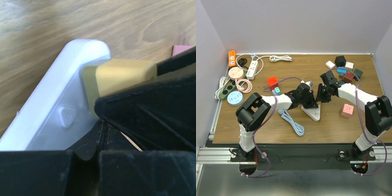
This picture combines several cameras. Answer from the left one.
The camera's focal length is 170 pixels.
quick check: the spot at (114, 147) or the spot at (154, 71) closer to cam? The closer one is the spot at (114, 147).
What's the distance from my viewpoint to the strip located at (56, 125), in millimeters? Approximately 116mm.
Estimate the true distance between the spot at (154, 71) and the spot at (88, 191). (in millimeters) Approximately 77mm.
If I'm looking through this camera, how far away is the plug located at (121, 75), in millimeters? 100mm, roughly.
